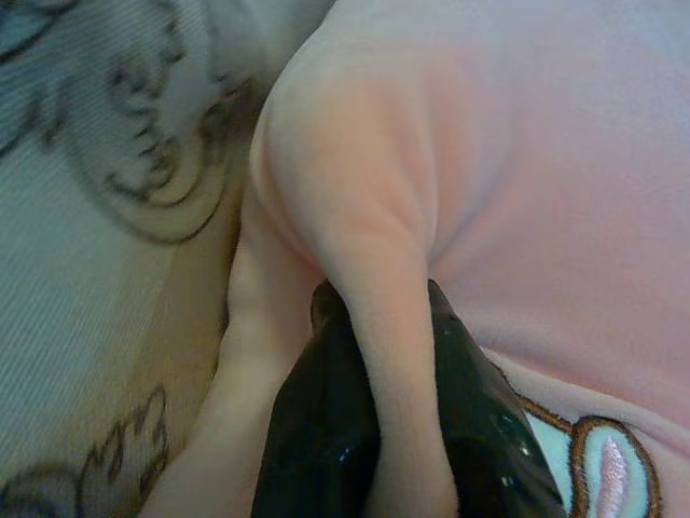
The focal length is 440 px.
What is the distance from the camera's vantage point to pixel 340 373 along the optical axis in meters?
0.061

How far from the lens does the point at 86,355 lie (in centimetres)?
8.9

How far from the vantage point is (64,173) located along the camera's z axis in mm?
83

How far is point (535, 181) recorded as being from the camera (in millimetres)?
106

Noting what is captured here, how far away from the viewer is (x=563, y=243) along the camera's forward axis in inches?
4.16

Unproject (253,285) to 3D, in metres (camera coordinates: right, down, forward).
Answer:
(-0.023, 0.006, 0.109)

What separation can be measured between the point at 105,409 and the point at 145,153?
5.6cm

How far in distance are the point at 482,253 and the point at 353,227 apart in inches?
1.73

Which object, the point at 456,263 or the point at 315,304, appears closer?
the point at 315,304

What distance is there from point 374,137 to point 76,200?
0.195 feet

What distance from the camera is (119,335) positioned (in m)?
0.097

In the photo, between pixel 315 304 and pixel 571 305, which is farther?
pixel 571 305

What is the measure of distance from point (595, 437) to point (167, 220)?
4.26 inches

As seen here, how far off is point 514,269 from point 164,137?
0.087m

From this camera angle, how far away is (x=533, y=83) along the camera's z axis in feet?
0.360

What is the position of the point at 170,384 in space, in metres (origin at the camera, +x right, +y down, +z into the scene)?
(-0.043, 0.030, 0.107)

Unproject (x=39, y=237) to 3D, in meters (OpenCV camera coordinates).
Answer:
(-0.056, -0.004, 0.080)

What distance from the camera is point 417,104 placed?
9.1 cm

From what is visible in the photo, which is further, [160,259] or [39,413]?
[160,259]

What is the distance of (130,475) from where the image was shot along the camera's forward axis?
0.096 metres
